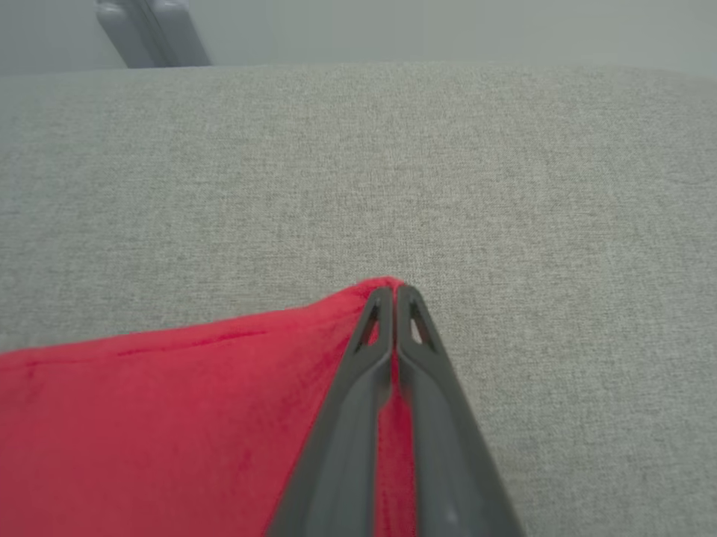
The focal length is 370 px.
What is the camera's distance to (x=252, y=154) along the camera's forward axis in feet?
0.62

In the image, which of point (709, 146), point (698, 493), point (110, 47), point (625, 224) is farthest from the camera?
point (110, 47)

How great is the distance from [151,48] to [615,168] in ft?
1.84

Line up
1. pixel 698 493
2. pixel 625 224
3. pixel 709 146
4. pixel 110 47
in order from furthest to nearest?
1. pixel 110 47
2. pixel 709 146
3. pixel 625 224
4. pixel 698 493

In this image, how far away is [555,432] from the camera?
13.8cm

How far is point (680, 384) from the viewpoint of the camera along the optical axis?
0.14 m

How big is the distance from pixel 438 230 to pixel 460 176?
0.03 m

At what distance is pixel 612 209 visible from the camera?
17.7 cm

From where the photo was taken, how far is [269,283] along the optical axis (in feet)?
0.52

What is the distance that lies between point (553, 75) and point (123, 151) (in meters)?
0.25

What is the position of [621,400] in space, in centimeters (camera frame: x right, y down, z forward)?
(10.7, 5.4, 14.2)

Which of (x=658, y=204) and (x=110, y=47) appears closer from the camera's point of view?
(x=658, y=204)

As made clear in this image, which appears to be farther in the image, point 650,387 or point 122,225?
point 122,225

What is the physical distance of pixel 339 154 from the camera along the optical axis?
0.19 meters

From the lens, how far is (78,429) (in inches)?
5.04

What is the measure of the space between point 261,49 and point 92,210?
420 millimetres

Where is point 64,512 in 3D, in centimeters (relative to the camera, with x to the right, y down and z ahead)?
(-9.4, 7.8, 11.9)

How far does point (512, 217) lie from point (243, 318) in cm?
13.0

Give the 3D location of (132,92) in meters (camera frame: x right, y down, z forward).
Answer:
(-0.128, -0.100, 0.213)

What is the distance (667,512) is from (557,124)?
18.8cm

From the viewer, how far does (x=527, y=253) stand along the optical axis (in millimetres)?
166

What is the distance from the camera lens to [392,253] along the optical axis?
16.6 cm

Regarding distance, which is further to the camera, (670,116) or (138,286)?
(670,116)
